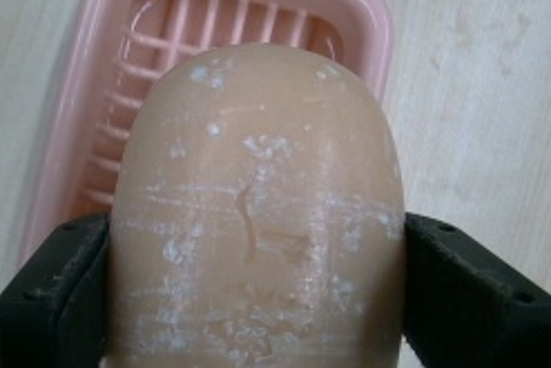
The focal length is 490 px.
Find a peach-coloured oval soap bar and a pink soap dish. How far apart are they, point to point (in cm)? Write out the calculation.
Peach-coloured oval soap bar: pixel (257, 266), depth: about 7.7 cm
Pink soap dish: pixel (179, 1), depth: about 15.2 cm
Offset across the image: about 7.8 cm
Depth offset = 15.2 - 7.7 = 7.5 cm
Straight-line distance = sqrt(offset across the image^2 + depth offset^2) = sqrt(7.8^2 + 7.5^2) = 10.8 cm
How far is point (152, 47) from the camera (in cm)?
15.4
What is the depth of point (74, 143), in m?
0.145
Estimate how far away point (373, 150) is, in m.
0.086
